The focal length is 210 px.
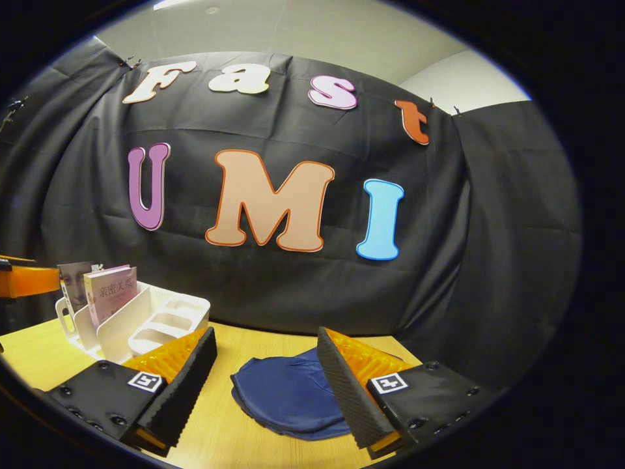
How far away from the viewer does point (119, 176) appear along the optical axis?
462 millimetres

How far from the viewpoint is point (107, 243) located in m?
0.45

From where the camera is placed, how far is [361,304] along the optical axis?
2.353ft

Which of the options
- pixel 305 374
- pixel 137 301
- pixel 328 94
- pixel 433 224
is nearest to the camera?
pixel 137 301

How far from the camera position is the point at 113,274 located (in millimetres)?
288

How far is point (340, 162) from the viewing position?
0.65 meters

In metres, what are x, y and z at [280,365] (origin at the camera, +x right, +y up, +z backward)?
(-0.069, -0.410, -0.462)

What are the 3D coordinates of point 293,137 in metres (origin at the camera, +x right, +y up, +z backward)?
(-0.048, 0.356, -0.606)

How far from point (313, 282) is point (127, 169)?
80.0cm

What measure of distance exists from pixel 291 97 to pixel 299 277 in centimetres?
72.1

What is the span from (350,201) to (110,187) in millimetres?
854

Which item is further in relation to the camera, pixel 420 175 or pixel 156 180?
pixel 420 175

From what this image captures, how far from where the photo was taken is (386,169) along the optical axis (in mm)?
699

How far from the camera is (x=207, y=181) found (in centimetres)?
54.7

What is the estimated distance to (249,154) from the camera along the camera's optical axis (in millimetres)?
548

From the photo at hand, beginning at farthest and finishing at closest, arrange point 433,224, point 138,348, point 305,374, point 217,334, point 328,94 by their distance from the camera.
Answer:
1. point 433,224
2. point 328,94
3. point 217,334
4. point 305,374
5. point 138,348

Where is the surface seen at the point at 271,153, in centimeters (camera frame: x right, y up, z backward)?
(-11.8, 28.7, -59.1)

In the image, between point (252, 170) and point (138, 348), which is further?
point (252, 170)

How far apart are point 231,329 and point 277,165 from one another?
62.9cm

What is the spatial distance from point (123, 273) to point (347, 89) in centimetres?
104.6

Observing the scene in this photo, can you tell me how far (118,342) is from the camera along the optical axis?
236mm

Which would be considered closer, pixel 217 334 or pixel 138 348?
pixel 138 348

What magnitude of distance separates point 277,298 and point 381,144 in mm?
723
